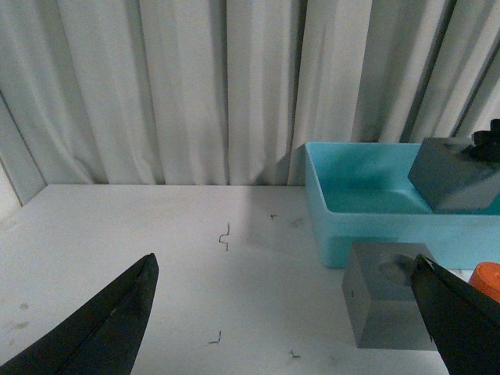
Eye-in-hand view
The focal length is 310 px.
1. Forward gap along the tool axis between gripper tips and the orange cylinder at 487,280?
15.9 cm
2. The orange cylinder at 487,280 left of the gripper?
No
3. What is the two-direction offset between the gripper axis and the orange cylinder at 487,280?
Right 24.3 cm, then down 17.5 cm
